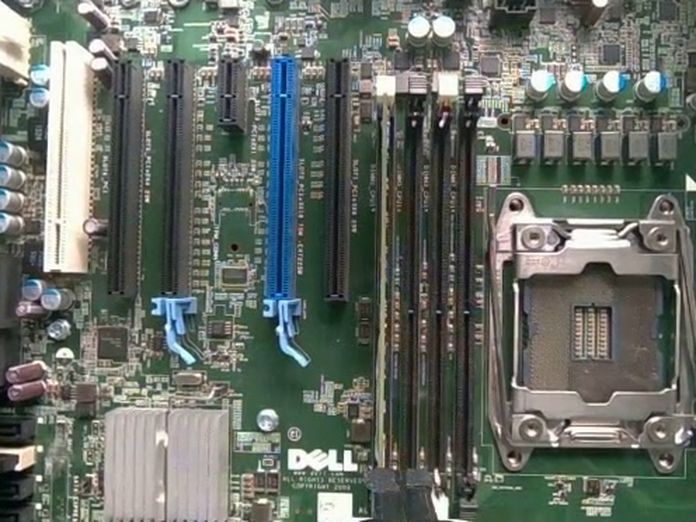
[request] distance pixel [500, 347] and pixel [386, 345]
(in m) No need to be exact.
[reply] Straight line: 0.04 meters.
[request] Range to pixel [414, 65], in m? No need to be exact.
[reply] Close to 0.21 meters.
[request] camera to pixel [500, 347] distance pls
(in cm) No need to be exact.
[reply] Roughly 20 centimeters from the viewpoint.
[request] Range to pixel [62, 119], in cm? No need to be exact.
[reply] The depth is 21 centimeters.
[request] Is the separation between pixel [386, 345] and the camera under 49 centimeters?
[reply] Yes
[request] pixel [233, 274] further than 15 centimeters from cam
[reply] Yes
